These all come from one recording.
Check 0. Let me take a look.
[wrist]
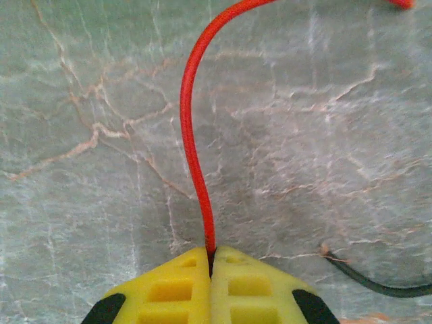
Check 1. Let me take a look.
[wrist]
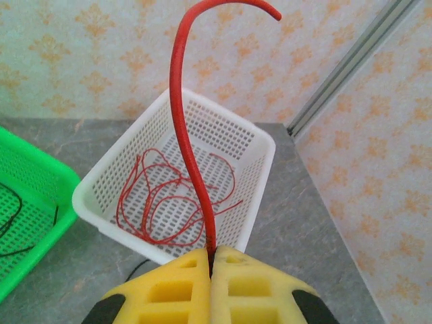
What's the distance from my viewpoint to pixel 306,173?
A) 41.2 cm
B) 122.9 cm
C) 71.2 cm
C) 71.2 cm
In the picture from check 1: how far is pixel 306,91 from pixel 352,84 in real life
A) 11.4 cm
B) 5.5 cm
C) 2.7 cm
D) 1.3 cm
A) 11.4 cm
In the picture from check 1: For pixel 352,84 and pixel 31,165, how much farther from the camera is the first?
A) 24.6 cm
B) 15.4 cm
A) 24.6 cm
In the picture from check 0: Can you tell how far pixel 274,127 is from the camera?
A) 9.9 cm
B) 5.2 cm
A) 9.9 cm
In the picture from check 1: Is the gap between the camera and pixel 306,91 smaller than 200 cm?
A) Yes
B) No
A) Yes
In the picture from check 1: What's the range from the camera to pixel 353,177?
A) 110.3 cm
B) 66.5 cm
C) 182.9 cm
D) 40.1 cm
B) 66.5 cm
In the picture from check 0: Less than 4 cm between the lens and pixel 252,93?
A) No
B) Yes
A) No
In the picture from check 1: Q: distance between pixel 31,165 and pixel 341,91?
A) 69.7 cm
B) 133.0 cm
A) 69.7 cm
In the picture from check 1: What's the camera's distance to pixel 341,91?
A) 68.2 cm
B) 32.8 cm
A) 68.2 cm
